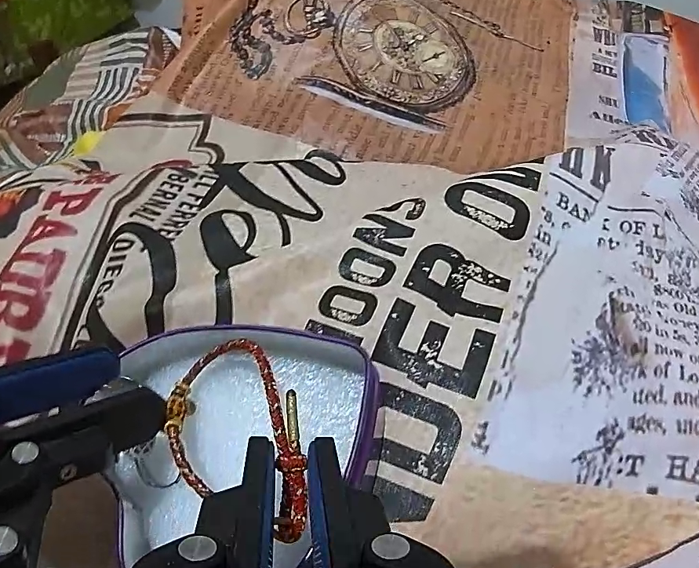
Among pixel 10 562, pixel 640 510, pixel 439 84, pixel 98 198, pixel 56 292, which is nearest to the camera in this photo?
pixel 10 562

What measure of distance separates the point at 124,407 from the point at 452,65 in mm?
397

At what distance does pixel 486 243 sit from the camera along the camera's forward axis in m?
0.206

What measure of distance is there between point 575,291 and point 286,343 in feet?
0.410

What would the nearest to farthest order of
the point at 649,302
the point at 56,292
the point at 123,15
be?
the point at 649,302 → the point at 56,292 → the point at 123,15

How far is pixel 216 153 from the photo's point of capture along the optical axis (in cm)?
36.4

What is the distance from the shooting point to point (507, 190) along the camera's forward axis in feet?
0.738

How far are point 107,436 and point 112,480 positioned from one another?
2.4 cm

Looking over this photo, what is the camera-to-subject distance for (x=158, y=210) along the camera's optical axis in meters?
0.239

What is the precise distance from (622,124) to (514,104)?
4.32 inches

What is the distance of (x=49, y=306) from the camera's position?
0.658 feet

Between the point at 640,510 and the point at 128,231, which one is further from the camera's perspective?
the point at 128,231

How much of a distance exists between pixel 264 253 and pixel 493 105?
282 mm

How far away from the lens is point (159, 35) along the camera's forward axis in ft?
2.476

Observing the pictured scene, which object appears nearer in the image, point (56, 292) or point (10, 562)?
point (10, 562)

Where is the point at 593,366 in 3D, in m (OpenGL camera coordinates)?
(0.094, -0.029, -0.167)

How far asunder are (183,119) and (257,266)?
0.246 metres

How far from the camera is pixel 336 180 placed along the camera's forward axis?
0.958ft

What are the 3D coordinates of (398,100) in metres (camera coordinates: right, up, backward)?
(0.044, 0.153, -0.386)

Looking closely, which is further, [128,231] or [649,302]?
[128,231]

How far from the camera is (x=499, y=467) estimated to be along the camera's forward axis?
0.151m

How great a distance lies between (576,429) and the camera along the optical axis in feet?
0.500

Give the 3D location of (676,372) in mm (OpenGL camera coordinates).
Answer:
(125, -29, -150)
